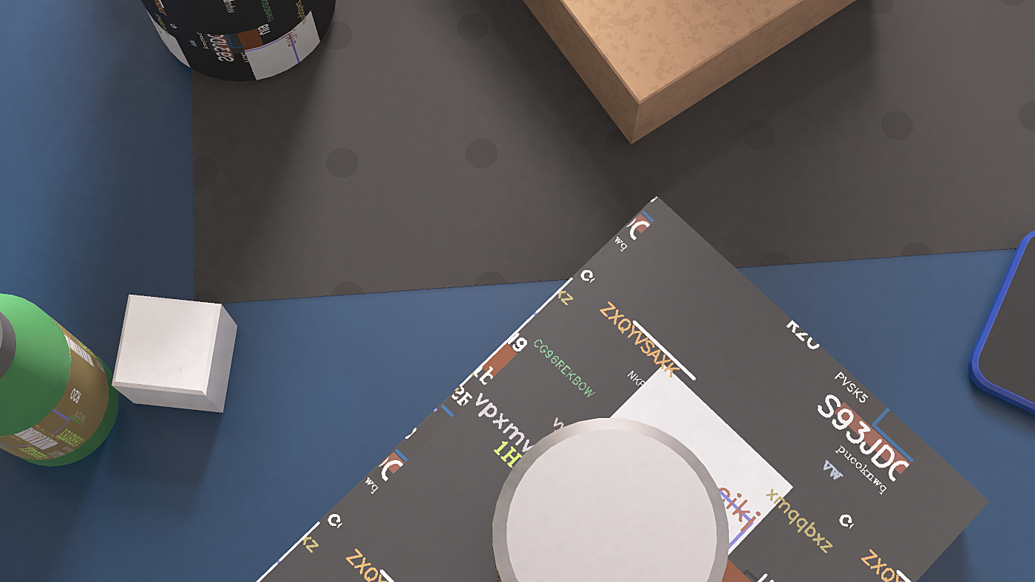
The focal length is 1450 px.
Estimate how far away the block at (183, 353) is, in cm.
55.7
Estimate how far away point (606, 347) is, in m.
0.540
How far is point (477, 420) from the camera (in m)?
0.533
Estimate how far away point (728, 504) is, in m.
0.524
